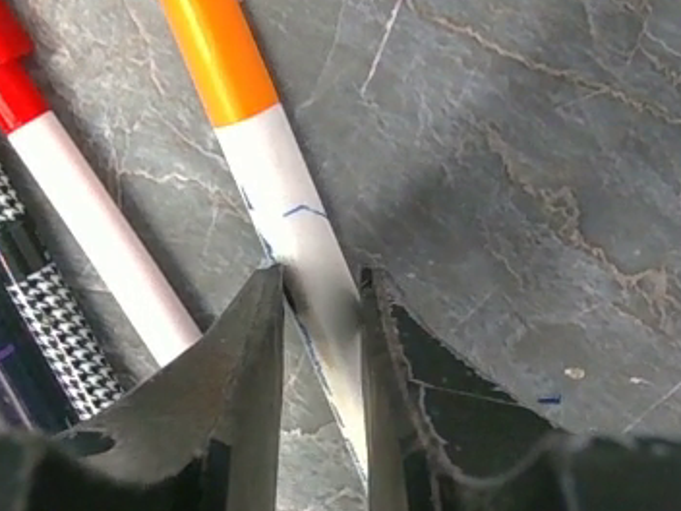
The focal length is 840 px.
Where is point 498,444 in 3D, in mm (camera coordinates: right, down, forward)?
(14, 17, 76)

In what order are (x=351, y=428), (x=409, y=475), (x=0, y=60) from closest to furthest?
(x=409, y=475), (x=0, y=60), (x=351, y=428)

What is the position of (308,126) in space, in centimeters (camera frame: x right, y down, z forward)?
(-0.6, -2.3, 15.0)

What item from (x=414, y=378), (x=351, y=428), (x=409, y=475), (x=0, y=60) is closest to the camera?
(x=409, y=475)

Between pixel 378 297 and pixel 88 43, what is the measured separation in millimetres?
70

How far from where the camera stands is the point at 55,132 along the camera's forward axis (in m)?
0.145

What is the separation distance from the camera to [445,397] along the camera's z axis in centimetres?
9.0

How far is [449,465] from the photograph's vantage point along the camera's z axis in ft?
0.218

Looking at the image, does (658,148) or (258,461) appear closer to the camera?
(258,461)

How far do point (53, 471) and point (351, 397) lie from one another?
0.124 metres

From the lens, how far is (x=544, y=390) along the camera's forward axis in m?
0.165

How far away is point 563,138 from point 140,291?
0.267 ft

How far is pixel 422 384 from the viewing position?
9.3cm

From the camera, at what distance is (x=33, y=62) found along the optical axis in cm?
14.8

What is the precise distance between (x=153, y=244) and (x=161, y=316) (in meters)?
0.014

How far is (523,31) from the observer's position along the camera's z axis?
0.142m

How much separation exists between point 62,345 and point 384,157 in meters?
0.071

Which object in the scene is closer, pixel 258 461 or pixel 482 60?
pixel 258 461

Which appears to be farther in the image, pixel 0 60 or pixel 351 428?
pixel 351 428

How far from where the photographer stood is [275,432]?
0.430 feet

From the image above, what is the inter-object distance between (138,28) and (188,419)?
8.7 cm

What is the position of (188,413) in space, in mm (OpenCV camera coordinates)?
(-15, 16, 84)

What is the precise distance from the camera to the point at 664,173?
15.0 cm
